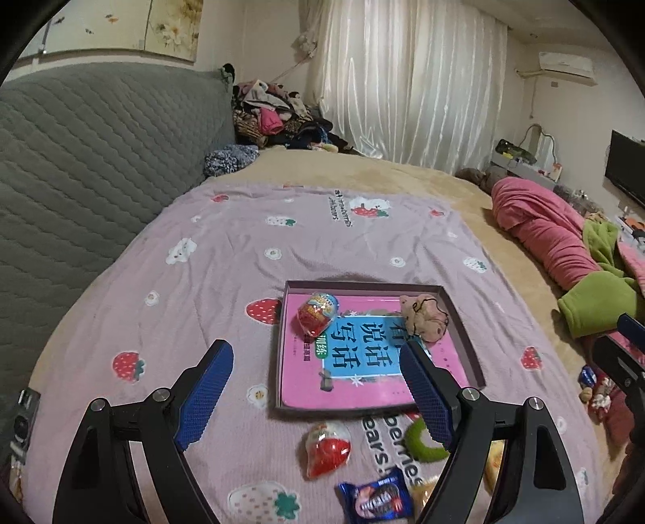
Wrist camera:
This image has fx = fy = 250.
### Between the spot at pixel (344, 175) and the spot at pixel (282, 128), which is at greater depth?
The spot at pixel (282, 128).

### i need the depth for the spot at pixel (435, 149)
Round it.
2.3 metres.

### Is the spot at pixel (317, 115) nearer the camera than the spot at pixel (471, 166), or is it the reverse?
The spot at pixel (317, 115).

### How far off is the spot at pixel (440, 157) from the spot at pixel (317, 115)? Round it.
1.4 metres.

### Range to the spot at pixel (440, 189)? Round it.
1.1 metres.

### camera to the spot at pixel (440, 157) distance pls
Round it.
2.4 metres.

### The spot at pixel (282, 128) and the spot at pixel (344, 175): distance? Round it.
0.7 metres.

